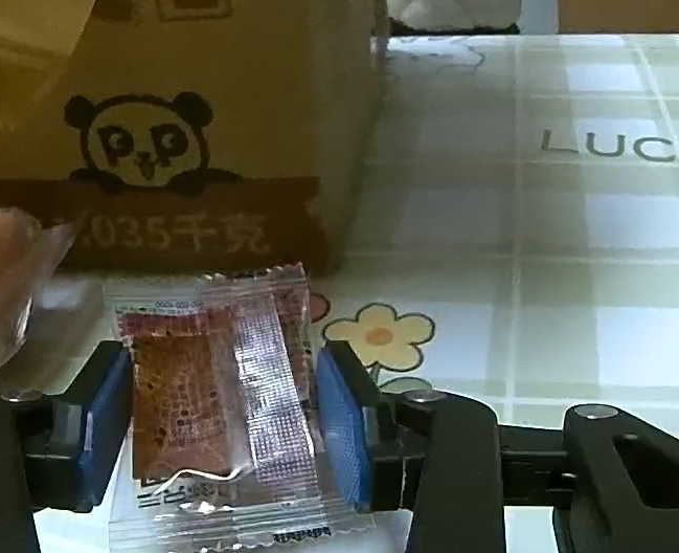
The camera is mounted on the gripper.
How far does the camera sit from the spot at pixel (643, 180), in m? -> 0.278 metres
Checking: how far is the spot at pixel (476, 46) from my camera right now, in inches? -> 16.0 inches
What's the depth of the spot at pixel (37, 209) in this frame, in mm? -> 249 millimetres
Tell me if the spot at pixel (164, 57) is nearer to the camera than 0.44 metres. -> yes
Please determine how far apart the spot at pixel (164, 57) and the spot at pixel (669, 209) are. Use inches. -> 7.0 inches
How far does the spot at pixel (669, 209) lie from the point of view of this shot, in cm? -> 26.1 centimetres
